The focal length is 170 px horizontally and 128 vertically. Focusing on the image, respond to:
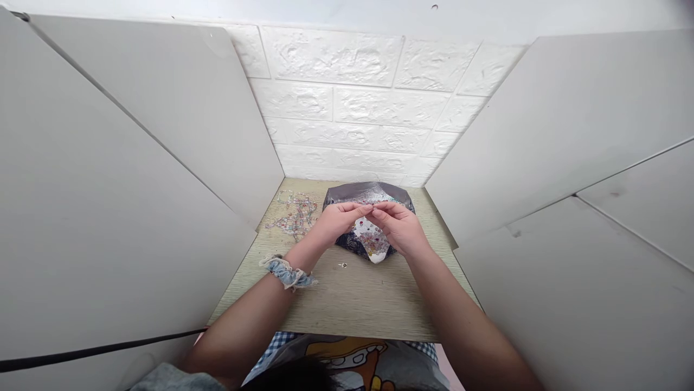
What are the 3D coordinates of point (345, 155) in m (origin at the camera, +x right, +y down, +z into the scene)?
(0.002, -0.131, 0.413)

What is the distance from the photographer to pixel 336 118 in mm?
333

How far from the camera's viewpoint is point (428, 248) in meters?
0.243

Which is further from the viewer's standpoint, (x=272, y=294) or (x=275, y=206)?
(x=275, y=206)

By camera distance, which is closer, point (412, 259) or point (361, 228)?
point (412, 259)

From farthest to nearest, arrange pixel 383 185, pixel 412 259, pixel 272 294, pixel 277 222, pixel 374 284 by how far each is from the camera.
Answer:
pixel 383 185 > pixel 277 222 > pixel 374 284 > pixel 412 259 > pixel 272 294

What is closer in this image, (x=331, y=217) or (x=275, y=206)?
(x=331, y=217)

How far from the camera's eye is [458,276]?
0.313 m

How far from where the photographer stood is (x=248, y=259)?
0.311 metres

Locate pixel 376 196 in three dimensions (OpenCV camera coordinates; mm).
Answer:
(79, 2, 430)

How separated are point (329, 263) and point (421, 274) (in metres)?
0.154

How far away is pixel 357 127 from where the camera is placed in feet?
1.139

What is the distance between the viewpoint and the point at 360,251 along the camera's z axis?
1.035 ft

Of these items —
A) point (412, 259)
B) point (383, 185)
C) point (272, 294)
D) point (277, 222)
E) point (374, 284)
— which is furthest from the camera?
point (383, 185)

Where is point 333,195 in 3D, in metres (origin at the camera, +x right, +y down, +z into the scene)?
(-0.027, -0.002, 0.426)

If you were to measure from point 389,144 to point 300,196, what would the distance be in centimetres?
26.6

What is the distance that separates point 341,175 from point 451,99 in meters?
0.301

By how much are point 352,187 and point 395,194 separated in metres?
0.118

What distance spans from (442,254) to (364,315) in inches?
8.13

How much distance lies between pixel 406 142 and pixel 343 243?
12.01 inches

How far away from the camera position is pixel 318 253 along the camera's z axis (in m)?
0.240

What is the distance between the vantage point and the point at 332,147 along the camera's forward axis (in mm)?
396

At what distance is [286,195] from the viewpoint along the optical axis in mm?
434
